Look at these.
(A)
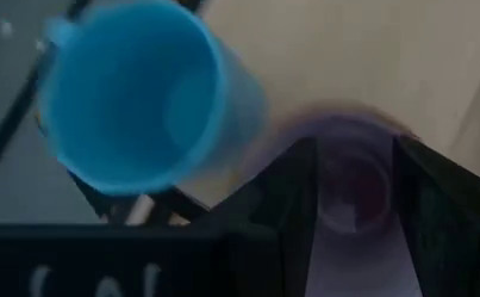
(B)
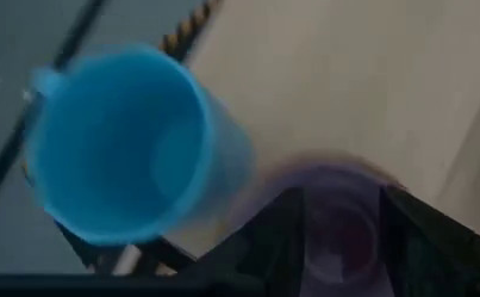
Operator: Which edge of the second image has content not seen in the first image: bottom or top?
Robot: top
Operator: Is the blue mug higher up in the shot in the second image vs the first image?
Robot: no
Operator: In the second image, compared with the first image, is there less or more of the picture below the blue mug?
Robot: less
